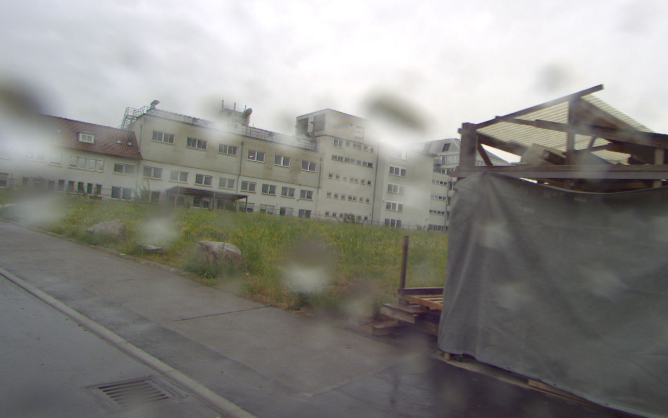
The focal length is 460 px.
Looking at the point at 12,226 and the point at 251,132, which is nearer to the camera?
the point at 12,226

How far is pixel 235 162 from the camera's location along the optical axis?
72078 mm

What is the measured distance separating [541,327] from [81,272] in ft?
25.9

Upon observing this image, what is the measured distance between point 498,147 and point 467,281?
164cm

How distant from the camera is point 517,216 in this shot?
436 centimetres

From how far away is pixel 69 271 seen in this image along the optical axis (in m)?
8.69

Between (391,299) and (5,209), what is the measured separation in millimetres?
18283

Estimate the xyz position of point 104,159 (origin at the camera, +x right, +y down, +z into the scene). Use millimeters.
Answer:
(-29373, -6052, 62497)

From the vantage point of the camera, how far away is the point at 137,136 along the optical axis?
67758mm

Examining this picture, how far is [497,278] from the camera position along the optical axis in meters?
4.49

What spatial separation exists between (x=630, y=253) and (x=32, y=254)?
11.1 meters

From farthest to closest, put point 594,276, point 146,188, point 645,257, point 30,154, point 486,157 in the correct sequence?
point 146,188 > point 30,154 > point 486,157 > point 594,276 > point 645,257

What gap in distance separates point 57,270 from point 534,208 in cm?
813

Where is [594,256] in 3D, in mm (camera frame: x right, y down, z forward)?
(2290, 402, 3819)

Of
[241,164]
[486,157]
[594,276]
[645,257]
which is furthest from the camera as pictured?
[241,164]

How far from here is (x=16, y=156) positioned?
2264 inches

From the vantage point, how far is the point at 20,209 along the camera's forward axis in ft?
63.3

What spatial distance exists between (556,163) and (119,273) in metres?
7.61

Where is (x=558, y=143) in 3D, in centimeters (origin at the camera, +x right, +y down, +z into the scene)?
(269, -75, 527)

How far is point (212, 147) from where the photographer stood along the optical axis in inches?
2760

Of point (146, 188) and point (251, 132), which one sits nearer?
point (146, 188)

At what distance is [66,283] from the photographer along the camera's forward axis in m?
7.58

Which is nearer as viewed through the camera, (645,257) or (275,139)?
(645,257)
